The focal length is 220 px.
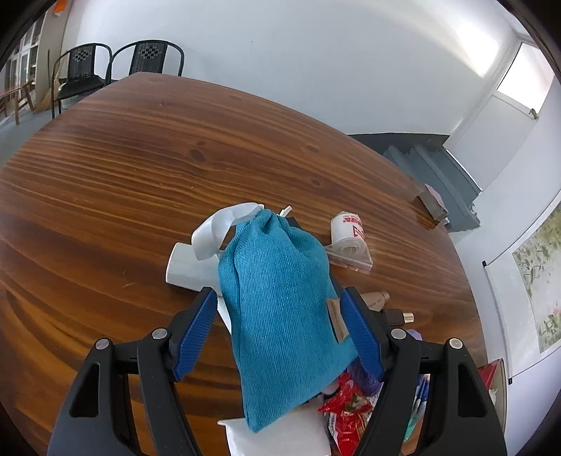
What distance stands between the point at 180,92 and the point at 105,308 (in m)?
0.434

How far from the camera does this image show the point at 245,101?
1.392 feet

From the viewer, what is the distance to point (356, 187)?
0.362 metres

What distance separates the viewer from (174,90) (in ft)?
1.141

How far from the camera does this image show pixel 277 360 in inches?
3.67

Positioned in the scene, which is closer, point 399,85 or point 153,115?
point 153,115

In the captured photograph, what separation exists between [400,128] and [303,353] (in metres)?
2.009

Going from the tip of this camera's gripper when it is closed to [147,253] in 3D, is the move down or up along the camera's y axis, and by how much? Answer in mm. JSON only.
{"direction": "up", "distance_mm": 20}

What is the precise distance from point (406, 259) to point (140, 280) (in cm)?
34.8

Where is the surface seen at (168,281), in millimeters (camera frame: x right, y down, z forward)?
(-72, 31, 129)

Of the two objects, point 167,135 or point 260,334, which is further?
point 167,135

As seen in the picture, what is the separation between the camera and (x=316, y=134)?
44.9cm

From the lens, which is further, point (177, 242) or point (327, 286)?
point (177, 242)

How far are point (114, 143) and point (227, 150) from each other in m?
0.159

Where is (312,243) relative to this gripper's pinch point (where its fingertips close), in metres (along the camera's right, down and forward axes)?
(0.024, -0.029, 0.006)

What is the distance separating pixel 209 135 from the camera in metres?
0.281

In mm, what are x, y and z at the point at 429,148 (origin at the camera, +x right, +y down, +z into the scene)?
(1471, -825, 1565)

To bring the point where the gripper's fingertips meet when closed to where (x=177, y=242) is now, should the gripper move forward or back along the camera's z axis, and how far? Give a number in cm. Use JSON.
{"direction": "forward", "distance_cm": 3.8}

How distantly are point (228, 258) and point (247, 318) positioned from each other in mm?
36

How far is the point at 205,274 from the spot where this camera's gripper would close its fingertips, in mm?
49

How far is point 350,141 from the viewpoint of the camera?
53.3cm

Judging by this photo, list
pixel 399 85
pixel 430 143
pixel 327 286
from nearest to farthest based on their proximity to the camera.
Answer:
1. pixel 327 286
2. pixel 399 85
3. pixel 430 143

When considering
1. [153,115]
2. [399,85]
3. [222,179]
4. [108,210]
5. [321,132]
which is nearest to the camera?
[108,210]

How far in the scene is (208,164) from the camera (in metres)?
0.242

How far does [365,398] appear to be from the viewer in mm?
105

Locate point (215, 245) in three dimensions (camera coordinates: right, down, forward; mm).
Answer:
(-33, 6, 112)

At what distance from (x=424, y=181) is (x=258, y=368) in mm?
1833
